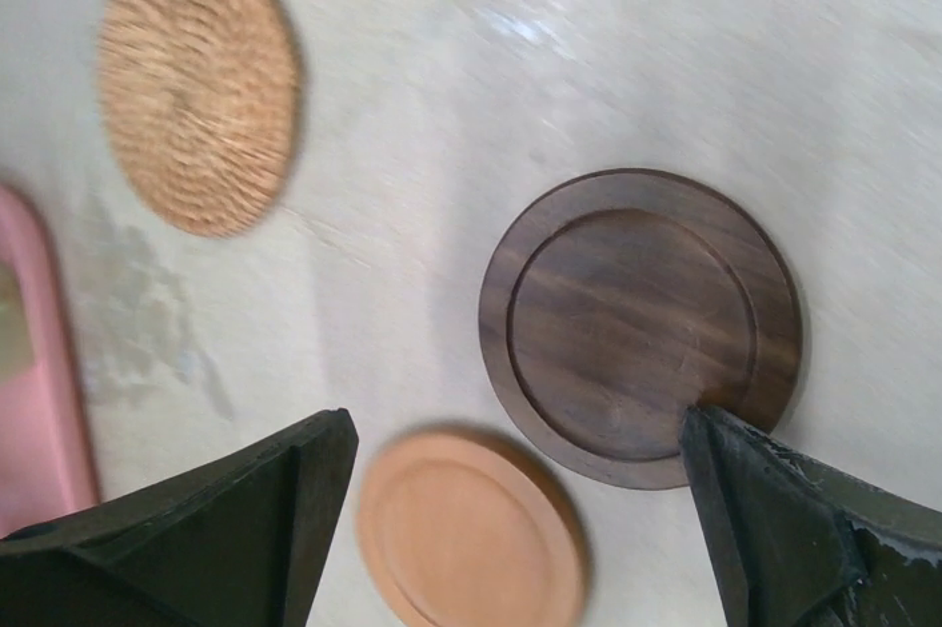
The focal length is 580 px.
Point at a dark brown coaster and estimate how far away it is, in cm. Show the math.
Location: (642, 316)
Edges: (505, 409), (769, 241)
Span in the image = sqrt((769 - 505)**2 + (409 - 241)**2) = 313 px
Physical span ~ 8.8 cm
Distance from the camera = focal length * physical span / span in the image = 580 * 8.8 / 313 = 16.3 cm
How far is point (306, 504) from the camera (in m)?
0.121
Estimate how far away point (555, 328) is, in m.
0.164
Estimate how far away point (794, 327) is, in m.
0.140
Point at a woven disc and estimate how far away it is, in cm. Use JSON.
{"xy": [198, 66], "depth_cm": 19.8}
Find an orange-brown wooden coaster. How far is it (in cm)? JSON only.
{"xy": [468, 532], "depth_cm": 19.9}
